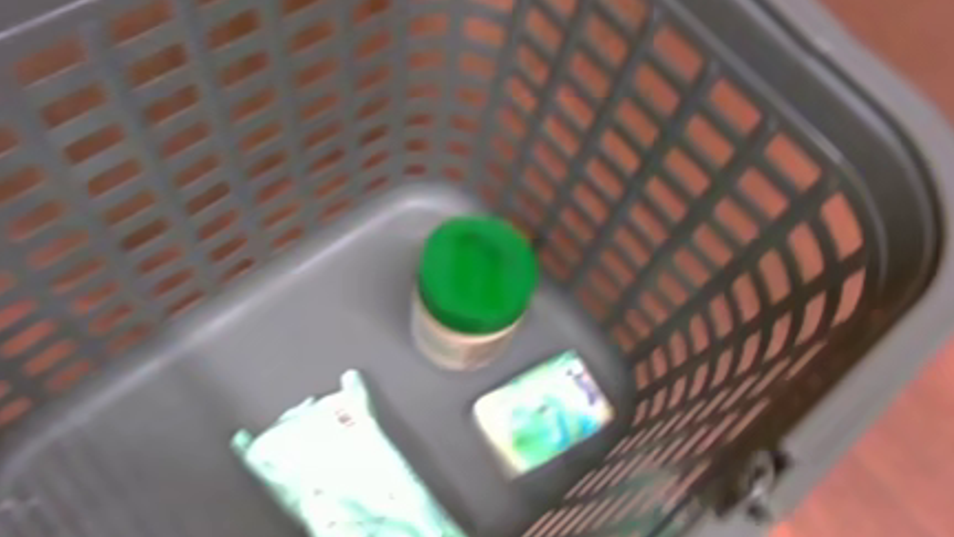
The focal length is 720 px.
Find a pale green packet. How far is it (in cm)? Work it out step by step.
Location: (343, 482)
Edge pixels: (301, 523), (402, 455)
Size in the image = √((402 - 301)² + (523 - 455)²) = 122 px
Physical size ≈ 6.6 cm
Depth = focal length · physical size / size in the image = 720 · 6.6 / 122 = 39.0 cm
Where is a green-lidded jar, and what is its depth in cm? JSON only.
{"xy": [475, 283], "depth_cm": 39.5}
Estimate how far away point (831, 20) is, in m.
0.273
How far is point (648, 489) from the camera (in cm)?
27.4
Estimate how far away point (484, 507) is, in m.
0.431
